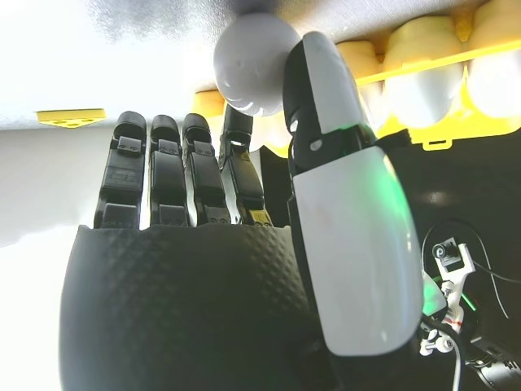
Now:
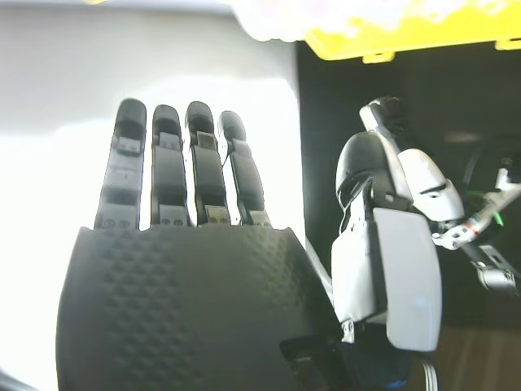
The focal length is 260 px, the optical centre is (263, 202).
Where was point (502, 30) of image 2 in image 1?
[420, 134]
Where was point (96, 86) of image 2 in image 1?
[54, 192]
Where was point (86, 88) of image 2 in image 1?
[43, 194]
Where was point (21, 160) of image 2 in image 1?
out of view
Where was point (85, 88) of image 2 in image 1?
[41, 195]
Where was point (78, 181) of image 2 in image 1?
[26, 288]
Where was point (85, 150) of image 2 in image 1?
[36, 255]
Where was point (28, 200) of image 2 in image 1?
out of view
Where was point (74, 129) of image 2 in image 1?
[26, 236]
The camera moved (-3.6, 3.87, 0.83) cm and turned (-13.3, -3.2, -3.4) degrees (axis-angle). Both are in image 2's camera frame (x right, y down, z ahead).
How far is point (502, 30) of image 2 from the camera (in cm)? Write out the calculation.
In image 1: (420, 134)
Lens distortion: too large to triangulate
Depth ≈ 21.8 cm
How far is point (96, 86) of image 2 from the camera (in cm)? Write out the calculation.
In image 1: (54, 192)
Lens distortion: too large to triangulate
Depth ≈ 29.4 cm
